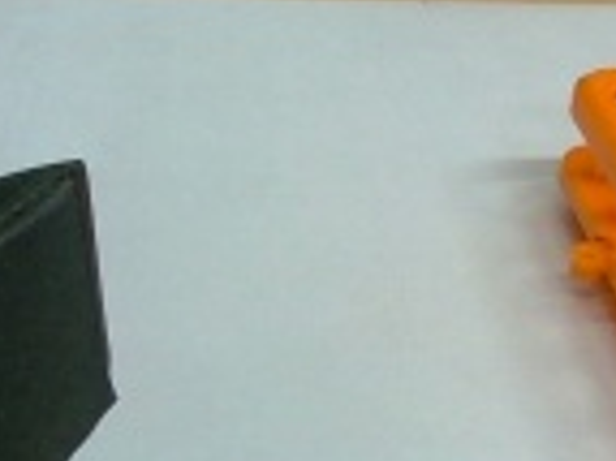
Prompt: How far does point [575, 260] lie from the point of view of this shot (inches)? Return JSON.
Response: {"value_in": 10.5}

Prompt: Which lies at the greater depth: point [501, 79] or point [588, 432]? Return JSON.
Response: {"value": "point [501, 79]"}

Prompt: For this image, determine the depth of point [402, 165]. Use inches. Return JSON.
Response: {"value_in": 12.8}

